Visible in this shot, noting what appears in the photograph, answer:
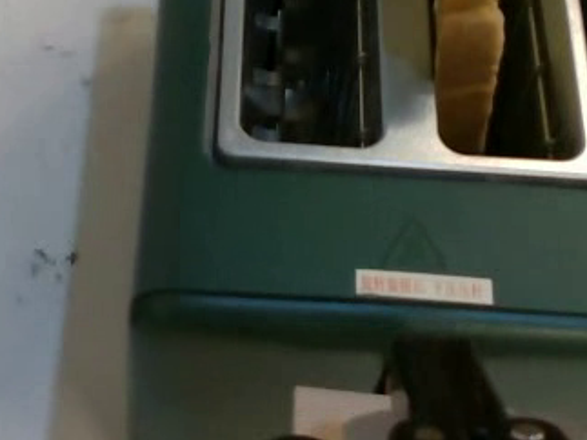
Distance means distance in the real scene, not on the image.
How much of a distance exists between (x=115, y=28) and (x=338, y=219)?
0.25 meters

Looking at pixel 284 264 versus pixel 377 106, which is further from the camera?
pixel 377 106

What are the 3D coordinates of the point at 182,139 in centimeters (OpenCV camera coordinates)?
(-2.6, -1.9, 25.7)

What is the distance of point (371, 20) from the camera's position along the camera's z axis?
0.948 feet

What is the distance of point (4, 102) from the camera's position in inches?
17.58

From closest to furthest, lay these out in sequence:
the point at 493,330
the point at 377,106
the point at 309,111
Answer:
the point at 493,330, the point at 377,106, the point at 309,111

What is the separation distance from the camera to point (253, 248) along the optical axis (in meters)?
0.24

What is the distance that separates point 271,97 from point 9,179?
123 mm

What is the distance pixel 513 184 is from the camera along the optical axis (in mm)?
257

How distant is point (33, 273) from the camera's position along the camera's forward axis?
409 mm

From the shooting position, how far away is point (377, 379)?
0.25 meters

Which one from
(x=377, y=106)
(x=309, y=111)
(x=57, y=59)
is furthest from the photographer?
(x=57, y=59)

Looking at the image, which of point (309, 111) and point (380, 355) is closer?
point (380, 355)

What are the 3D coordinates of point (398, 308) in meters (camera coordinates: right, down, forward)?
(0.023, 0.019, 0.240)

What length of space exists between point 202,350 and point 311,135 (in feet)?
0.44

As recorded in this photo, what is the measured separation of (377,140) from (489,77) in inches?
1.31

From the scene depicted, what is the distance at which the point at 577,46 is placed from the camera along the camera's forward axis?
281 mm

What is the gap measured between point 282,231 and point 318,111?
12.5 centimetres

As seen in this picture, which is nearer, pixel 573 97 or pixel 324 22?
pixel 573 97

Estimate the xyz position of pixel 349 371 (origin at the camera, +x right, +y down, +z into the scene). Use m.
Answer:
(0.013, 0.035, 0.252)

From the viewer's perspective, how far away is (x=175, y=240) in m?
0.24

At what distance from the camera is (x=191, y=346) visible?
9.57 inches

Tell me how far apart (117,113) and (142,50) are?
3.5 centimetres
